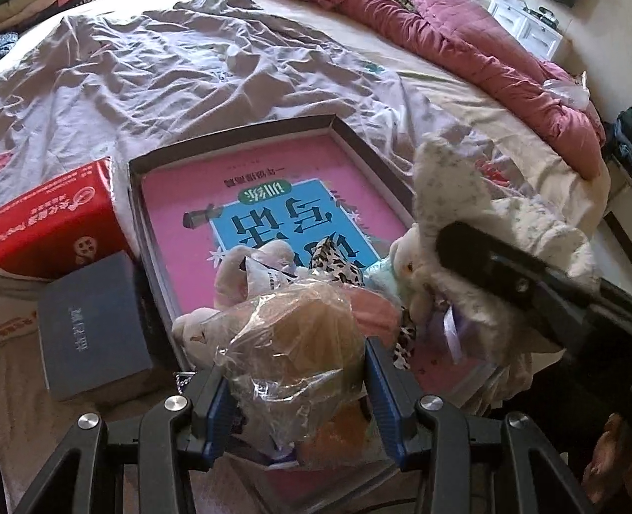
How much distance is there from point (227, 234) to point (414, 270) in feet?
0.47

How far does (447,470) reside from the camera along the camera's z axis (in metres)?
0.05

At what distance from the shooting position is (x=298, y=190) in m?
0.28

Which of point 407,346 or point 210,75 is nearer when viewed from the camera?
point 407,346

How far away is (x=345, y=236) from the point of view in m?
0.26

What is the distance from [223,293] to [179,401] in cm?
10.6

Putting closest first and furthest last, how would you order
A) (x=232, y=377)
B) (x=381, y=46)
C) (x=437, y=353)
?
(x=232, y=377)
(x=437, y=353)
(x=381, y=46)

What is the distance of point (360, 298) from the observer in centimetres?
14.7

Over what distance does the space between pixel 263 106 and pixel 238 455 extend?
36.3 cm

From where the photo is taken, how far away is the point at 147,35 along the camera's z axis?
460 millimetres

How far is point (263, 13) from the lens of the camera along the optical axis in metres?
0.51

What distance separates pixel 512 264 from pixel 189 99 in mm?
395

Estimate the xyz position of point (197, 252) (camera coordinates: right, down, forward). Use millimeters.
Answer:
(-90, -4, 222)

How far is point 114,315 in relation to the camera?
0.448 feet

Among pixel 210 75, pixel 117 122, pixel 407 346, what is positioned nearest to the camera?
pixel 407 346

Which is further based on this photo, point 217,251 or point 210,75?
point 210,75

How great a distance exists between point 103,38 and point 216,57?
28.7 cm

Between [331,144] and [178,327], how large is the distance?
24.7 centimetres

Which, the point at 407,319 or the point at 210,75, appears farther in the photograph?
the point at 210,75

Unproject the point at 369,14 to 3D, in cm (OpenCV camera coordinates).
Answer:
(16.0, -70.1, 66.9)

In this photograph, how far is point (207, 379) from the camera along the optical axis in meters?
0.09

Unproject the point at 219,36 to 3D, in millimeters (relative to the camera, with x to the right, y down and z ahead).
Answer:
(-188, -443, 473)

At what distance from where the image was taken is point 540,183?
40.8 cm
